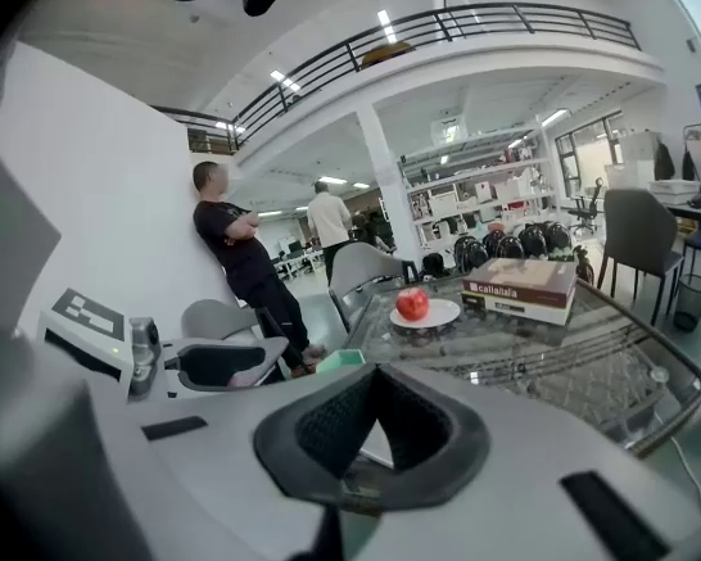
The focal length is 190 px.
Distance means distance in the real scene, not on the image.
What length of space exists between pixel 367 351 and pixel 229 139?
4.341 meters

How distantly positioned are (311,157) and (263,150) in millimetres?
1110

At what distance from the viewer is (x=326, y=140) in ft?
9.520

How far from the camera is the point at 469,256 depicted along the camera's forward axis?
170.5 centimetres

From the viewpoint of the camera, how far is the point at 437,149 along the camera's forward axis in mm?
1879

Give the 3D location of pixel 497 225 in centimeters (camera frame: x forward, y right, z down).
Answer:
(197.5, 182.8, -69.0)

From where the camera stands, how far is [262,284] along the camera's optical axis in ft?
3.785

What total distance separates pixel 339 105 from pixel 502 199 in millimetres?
2374

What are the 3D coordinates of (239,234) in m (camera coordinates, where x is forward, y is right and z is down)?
(1.025, -0.635, -0.257)

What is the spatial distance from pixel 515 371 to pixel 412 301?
9.84 inches

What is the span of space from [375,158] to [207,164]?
6.067 ft

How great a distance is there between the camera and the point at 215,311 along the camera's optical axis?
1.109 metres

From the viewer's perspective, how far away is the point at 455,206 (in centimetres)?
201.3

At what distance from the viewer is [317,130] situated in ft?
7.359

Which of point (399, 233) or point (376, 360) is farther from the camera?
point (399, 233)

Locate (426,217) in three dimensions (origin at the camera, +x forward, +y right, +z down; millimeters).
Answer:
(2259, 957, -799)

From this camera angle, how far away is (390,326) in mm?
492

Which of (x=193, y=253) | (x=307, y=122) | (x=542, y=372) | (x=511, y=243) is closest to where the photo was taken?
(x=542, y=372)

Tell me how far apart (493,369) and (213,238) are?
1.366 metres

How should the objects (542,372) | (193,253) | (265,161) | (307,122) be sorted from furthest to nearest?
1. (265,161)
2. (307,122)
3. (193,253)
4. (542,372)

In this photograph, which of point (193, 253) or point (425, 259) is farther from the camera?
point (425, 259)

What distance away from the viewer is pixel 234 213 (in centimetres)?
115.7
